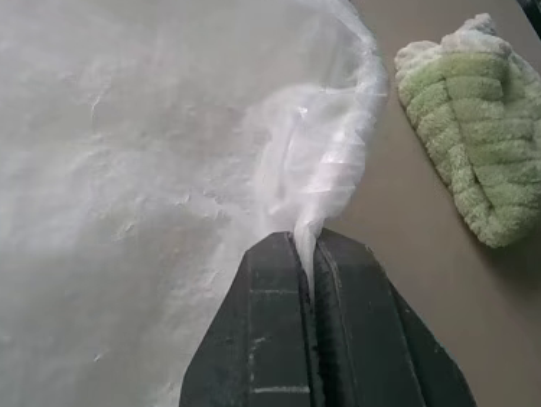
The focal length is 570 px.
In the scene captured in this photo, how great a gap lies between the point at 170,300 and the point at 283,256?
0.108ft

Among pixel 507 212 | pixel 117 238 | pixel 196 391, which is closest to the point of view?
pixel 196 391

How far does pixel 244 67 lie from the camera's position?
0.124m

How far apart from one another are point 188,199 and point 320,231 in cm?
3.4

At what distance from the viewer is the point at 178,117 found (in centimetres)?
12.3

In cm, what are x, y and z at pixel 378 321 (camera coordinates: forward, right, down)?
(6.9, 1.3, 1.4)

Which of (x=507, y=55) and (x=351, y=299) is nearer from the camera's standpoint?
(x=351, y=299)

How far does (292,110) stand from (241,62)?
0.69 inches

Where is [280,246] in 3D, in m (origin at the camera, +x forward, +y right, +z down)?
(0.088, 0.002, 0.007)

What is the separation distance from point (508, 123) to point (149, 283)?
0.841 feet

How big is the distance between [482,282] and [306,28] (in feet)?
0.726

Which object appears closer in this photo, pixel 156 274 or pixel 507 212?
pixel 156 274

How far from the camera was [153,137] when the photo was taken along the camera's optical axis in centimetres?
12.0

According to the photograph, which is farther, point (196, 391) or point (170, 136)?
point (170, 136)

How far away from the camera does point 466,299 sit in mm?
282

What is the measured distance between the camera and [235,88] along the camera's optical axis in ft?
0.405

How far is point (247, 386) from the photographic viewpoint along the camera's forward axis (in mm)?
61

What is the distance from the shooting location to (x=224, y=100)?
0.404 feet

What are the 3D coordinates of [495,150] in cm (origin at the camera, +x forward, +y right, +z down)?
(29.7, 11.6, -2.7)

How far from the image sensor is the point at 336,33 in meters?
0.121

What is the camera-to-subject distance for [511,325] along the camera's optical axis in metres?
0.302

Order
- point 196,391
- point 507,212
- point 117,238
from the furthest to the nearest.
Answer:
point 507,212, point 117,238, point 196,391

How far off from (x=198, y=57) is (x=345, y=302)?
0.075 m
